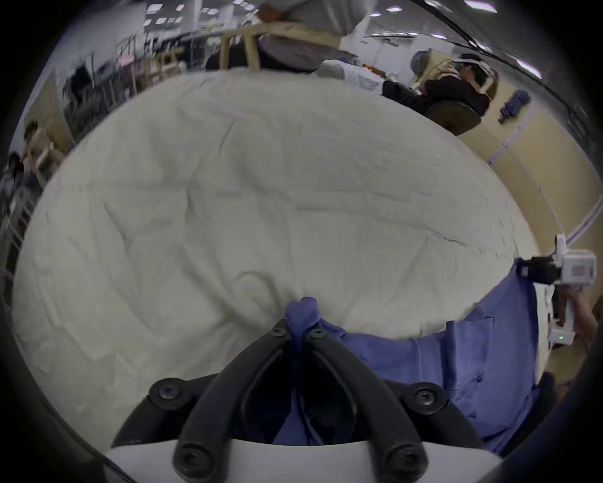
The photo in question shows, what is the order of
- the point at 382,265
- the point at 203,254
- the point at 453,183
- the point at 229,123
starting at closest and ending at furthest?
the point at 203,254
the point at 382,265
the point at 229,123
the point at 453,183

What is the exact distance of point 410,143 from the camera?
0.296 meters

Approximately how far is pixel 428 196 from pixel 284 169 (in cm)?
20.1

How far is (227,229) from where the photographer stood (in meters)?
0.132

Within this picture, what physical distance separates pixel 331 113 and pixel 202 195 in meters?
0.283

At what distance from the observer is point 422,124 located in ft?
1.488

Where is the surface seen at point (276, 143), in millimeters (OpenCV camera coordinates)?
(-30, -120, 195)

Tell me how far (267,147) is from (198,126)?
0.125 meters

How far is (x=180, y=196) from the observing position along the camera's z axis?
138mm

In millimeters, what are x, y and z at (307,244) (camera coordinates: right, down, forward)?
(4, 2, 139)

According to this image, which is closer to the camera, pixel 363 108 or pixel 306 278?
pixel 306 278

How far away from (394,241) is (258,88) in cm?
43.9

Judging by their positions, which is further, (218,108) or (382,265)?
(218,108)

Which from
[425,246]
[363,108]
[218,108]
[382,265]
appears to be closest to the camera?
[382,265]

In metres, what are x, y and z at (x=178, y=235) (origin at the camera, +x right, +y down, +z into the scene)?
(-0.099, -0.006, 0.122)

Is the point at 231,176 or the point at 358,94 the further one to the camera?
the point at 358,94

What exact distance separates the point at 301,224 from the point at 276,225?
0.020 meters

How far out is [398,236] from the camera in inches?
6.31

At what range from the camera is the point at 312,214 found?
0.501 feet

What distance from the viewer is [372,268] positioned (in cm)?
13.9

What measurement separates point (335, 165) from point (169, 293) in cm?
20.5

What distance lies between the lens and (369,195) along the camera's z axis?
0.179m

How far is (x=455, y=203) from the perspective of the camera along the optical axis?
22.4cm
